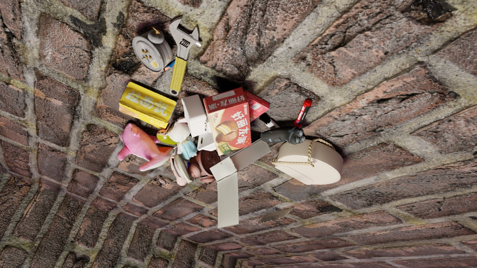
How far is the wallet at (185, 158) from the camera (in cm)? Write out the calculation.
Endpoints: (170, 157), (195, 156)
Physical span ~ 10.1 cm
Apparent span = sqrt((195 - 170)**2 + (157 - 156)**2) = 25 px
Focal length ~ 340 px
Depth = focal length * physical span / apparent span = 340 * 10.1 / 25 = 137.4 cm
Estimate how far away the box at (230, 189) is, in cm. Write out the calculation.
Endpoints: (259, 139), (219, 228)
Physical span ~ 32.0 cm
Apparent span = sqrt((259 - 219)**2 + (228 - 139)**2) = 98 px
Depth = focal length * physical span / apparent span = 340 * 32.0 / 98 = 111.0 cm
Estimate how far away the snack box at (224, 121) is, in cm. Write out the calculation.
Endpoints: (222, 92), (239, 149)
Physical span ~ 17.3 cm
Apparent span = sqrt((239 - 222)**2 + (149 - 92)**2) = 59 px
Depth = focal length * physical span / apparent span = 340 * 17.3 / 59 = 99.7 cm
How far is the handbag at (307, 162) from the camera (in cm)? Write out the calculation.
Endpoints: (272, 162), (343, 162)
Physical span ~ 24.1 cm
Apparent span = 343 - 272 = 71 px
Depth = focal length * physical span / apparent span = 340 * 24.1 / 71 = 115.4 cm
